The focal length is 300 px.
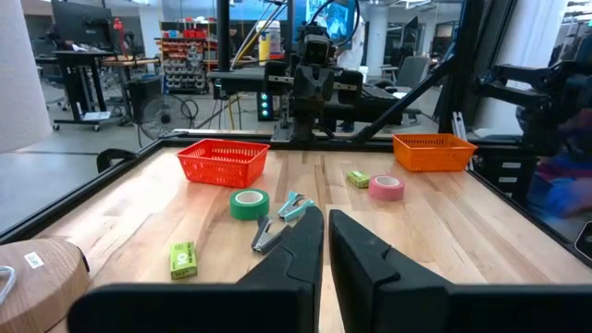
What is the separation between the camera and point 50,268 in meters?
0.294

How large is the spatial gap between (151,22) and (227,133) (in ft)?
11.865

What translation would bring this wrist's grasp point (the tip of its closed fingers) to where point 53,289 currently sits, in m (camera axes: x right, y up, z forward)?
(-0.235, -0.092, 0.161)

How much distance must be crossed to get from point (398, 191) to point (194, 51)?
3451 mm

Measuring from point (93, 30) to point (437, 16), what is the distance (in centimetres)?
368.4

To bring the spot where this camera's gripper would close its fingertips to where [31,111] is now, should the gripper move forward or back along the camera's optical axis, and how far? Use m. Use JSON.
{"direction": "forward", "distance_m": 0.128}

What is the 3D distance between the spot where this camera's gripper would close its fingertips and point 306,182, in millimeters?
461

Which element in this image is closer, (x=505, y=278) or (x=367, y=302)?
(x=367, y=302)

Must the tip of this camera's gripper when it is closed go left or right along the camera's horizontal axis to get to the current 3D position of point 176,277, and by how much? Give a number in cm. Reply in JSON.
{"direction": "left", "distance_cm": 14.7}

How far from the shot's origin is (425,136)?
72.3 cm

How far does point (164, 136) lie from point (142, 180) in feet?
0.737

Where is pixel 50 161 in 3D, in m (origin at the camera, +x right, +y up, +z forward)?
(-2.025, 0.063, 2.416)

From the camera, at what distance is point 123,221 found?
432 millimetres

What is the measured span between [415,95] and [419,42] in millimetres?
3382

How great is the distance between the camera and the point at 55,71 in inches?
129.47

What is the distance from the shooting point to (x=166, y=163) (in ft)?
2.087

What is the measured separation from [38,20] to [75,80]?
0.591 m

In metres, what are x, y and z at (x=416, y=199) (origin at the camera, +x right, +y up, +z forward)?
(0.206, -0.053, 0.520)

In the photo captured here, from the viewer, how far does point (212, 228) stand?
0.424 metres

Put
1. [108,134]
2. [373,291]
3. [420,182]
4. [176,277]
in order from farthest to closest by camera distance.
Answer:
[108,134], [420,182], [176,277], [373,291]

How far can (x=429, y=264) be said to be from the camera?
36.9 centimetres

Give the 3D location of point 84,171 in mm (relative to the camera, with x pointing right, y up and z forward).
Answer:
(-1619, -19, 2243)

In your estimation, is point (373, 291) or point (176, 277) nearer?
point (373, 291)

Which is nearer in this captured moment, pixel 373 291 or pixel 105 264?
pixel 373 291

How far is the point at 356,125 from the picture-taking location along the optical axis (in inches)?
34.70

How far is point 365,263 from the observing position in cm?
6.7

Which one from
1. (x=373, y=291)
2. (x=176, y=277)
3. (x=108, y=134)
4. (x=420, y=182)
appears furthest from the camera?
(x=108, y=134)
